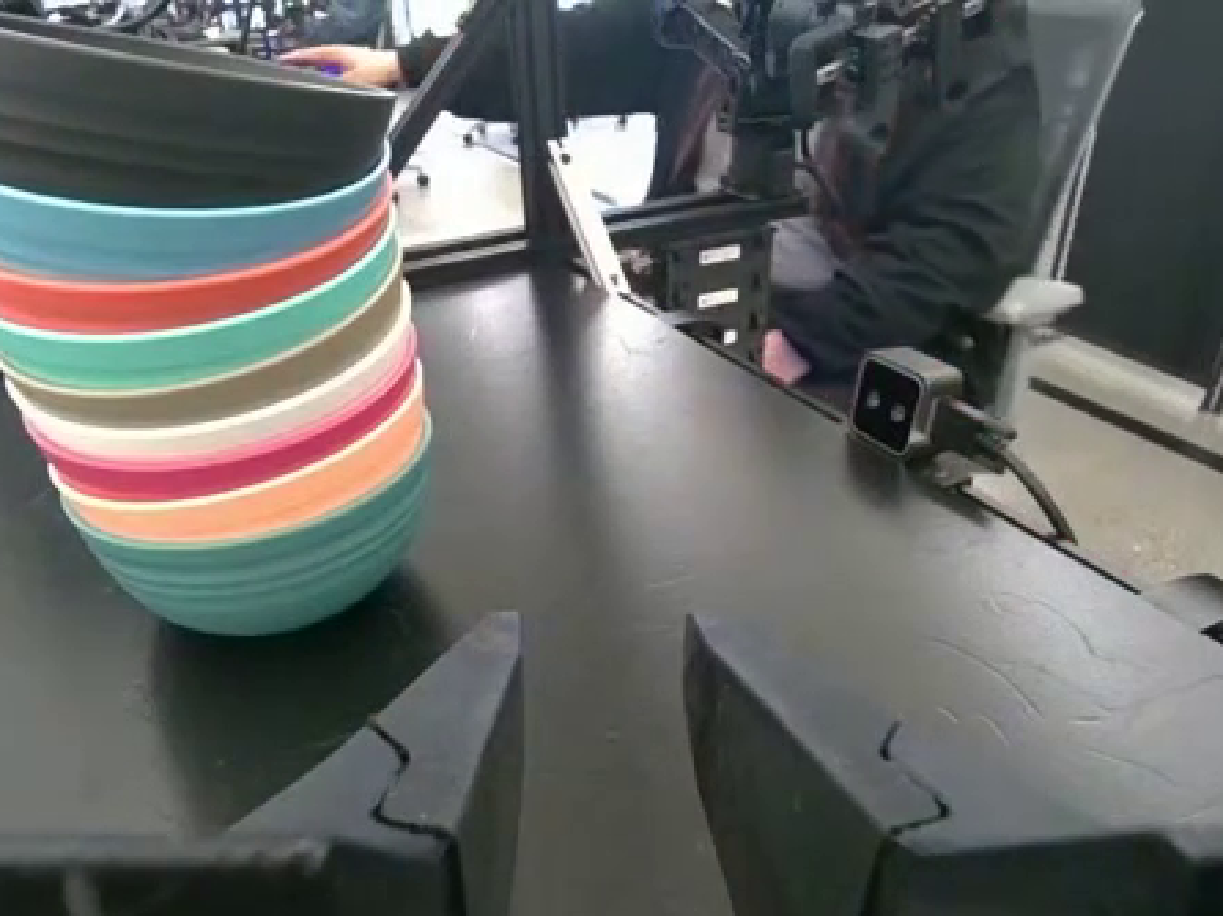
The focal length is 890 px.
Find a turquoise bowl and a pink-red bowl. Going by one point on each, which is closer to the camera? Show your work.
Turquoise bowl: pixel (248, 588), depth ~ 33.5 cm
Pink-red bowl: pixel (39, 303), depth ~ 26.3 cm
Depths: 26.3 < 33.5
Answer: pink-red bowl
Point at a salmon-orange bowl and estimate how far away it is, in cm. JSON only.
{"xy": [283, 503], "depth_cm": 31.7}
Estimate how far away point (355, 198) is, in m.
0.283
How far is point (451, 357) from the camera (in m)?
0.619
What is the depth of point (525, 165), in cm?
76.9
